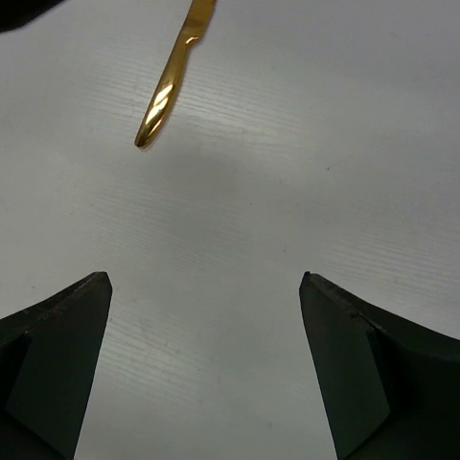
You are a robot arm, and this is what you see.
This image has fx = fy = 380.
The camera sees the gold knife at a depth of 31.0 cm.
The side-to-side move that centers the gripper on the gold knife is 1.1 cm left.
